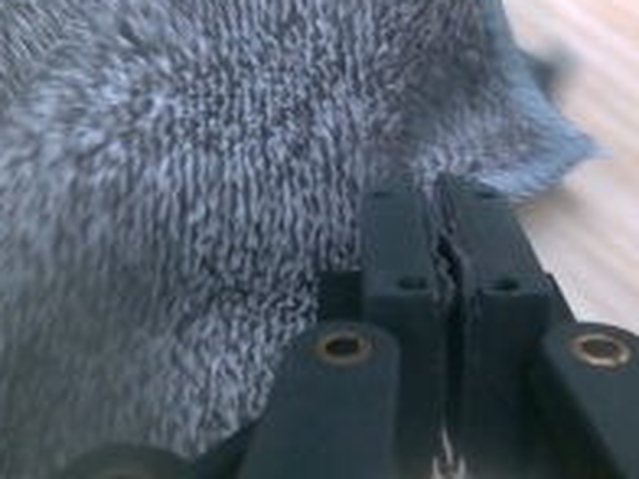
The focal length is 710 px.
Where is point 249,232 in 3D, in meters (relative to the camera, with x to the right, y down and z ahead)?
(-0.009, -0.001, 0.096)

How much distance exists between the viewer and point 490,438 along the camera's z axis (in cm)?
7.6

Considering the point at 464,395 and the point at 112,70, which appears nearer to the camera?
the point at 464,395

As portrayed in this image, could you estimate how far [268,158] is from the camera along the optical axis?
9.8cm

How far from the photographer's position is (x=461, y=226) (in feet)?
0.280

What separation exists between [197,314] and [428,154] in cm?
4.1

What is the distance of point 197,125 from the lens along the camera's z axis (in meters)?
0.097

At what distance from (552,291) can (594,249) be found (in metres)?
0.051

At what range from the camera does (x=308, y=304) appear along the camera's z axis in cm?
9.5

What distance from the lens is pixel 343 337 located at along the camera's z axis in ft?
0.232

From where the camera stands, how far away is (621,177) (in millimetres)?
129

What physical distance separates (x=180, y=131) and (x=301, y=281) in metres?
0.026

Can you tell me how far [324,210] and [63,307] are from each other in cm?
3.5

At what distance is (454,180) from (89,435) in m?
0.057

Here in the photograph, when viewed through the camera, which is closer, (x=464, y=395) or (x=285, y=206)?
(x=464, y=395)

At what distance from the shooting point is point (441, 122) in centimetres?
10.9

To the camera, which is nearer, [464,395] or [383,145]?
[464,395]

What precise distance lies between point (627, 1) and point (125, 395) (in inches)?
5.04

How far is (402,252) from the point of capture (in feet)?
0.265

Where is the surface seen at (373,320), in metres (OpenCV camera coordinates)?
(0.006, 0.008, 0.074)

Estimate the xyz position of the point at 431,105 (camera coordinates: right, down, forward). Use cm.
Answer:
(1.8, -2.1, 10.9)
